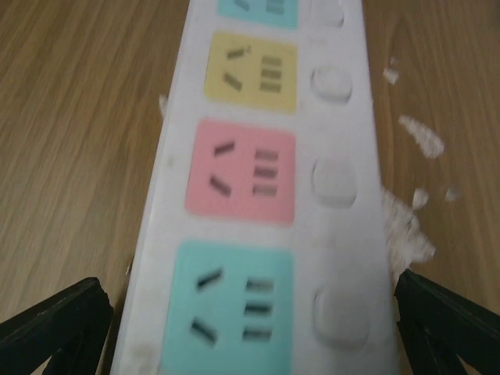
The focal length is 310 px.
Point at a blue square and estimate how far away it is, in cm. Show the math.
Location: (230, 320)
Endpoints: (169, 306), (292, 313)
Apparent size = √((292 − 169)² + (313 − 306)²) = 123 px
Real size ≈ 3.3 cm
Depth = focal length × real size ÷ apparent size = 310 × 3.3 ÷ 123 = 8.3 cm
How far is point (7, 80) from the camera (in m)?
0.13
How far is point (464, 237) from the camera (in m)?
0.14
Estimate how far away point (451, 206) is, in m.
0.14
